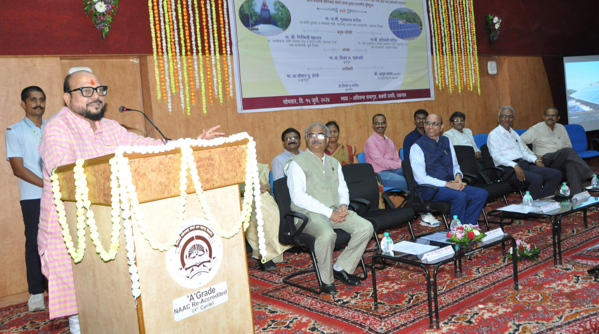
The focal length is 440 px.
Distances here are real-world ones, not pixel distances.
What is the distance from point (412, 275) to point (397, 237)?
4.12 feet

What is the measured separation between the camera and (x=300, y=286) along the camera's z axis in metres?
3.65

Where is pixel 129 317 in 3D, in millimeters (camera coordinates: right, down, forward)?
(-678, 597, 1773)

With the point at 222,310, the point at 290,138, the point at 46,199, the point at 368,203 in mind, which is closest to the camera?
the point at 222,310

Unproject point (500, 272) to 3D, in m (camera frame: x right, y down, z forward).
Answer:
(1.66, 0.87, 3.68)

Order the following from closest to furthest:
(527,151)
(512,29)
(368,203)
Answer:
(368,203)
(527,151)
(512,29)

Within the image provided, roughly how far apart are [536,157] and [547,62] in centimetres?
417

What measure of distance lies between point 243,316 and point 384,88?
5376mm

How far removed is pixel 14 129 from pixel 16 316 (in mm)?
1578

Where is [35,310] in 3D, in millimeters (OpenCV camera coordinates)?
(-2193, 1187, 3693)

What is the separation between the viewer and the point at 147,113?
5121 mm

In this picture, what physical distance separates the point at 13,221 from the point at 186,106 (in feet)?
6.94

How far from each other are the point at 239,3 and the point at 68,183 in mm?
4111

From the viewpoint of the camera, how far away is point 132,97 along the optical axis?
5.07 metres

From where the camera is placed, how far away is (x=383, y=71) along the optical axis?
6785 millimetres

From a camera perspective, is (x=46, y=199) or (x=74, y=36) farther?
(x=74, y=36)

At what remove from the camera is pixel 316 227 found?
11.5ft

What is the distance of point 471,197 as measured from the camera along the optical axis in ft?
15.4

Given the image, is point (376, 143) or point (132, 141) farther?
point (376, 143)

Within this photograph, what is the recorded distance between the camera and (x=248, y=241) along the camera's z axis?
15.1 feet

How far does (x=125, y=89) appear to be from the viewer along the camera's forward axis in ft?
16.5

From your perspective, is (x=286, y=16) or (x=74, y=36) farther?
(x=286, y=16)

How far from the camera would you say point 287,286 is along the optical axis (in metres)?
3.78
